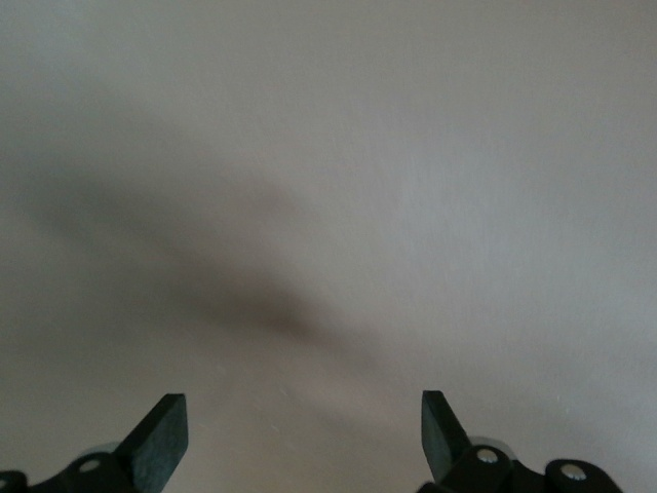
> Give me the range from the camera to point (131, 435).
around 11.9 cm
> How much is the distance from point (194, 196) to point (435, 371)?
around 17.4 cm
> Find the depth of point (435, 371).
around 24.2 cm
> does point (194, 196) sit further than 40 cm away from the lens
nope
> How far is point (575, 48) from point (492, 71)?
around 4.9 cm
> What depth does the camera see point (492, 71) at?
around 21.6 cm
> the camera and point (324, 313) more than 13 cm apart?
yep
